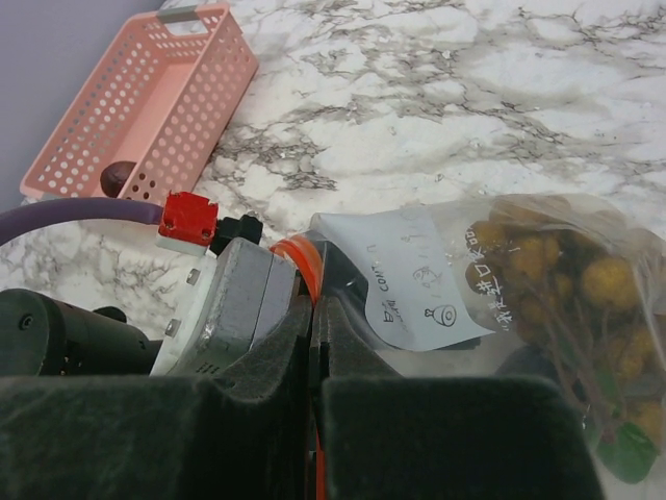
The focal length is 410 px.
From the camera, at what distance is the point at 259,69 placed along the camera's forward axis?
1.798 feet

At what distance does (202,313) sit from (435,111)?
0.351m

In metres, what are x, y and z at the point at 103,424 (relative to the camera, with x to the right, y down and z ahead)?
(-0.018, 0.013, 0.031)

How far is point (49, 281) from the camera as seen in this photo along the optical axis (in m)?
0.551

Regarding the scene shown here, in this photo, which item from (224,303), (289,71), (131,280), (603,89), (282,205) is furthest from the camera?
(289,71)

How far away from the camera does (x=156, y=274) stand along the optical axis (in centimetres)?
47.3

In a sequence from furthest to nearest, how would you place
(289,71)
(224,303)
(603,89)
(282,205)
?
(289,71), (282,205), (603,89), (224,303)

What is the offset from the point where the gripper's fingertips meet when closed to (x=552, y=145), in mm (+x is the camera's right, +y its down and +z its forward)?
(190, -108, 194)

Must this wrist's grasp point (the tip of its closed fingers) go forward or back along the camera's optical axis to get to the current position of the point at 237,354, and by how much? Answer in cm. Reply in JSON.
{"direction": "back", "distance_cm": 2.7}

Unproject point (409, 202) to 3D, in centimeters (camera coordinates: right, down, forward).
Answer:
(6.8, -4.5, 37.6)

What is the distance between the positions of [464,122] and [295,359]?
35.8 centimetres

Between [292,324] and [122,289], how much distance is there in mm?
448

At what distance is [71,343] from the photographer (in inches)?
5.91

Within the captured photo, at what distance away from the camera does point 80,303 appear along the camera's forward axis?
506 mm

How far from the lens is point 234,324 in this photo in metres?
0.120

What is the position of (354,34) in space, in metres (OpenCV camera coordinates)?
(0.024, -0.266, 0.499)

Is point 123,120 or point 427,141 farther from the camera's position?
point 123,120

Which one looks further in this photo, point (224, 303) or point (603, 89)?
point (603, 89)

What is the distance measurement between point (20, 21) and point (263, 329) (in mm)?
774

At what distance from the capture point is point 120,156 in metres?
0.594

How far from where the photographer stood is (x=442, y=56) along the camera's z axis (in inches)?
16.91

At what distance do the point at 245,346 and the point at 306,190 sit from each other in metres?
0.324

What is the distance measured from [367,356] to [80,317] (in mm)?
131

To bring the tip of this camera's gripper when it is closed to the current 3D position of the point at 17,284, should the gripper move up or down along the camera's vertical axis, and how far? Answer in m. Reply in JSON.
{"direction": "down", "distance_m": 0.029}

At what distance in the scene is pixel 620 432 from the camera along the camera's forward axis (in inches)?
9.05

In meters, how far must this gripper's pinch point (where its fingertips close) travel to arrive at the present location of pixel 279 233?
0.279

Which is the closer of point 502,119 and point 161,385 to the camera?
point 161,385
